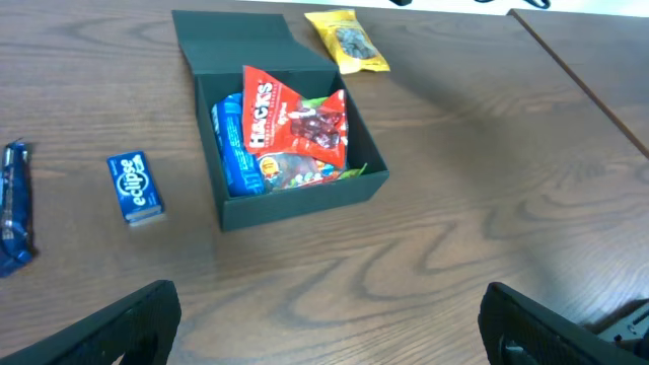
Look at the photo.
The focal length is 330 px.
If the gripper were to line up with the long blue wrapper at [14, 198], would it shift left or right?
left
Lateral offset direction of the blue Eclipse gum pack at [140, 204] relative to the TCP: left or right?
left
Along the direction of approach, how far does the blue Eclipse gum pack at [140, 204] lie ahead of the tips?
23.7 cm
For this image, determine the depth of the blue packet at [244, 177].
38.2 cm
What's the horizontal offset of the blue packet at [244, 177] from the tool tip in this view?
left: 9.5 cm
How far does the hand need to go straight ahead to be even with the long blue wrapper at [14, 198]?
21.3 cm
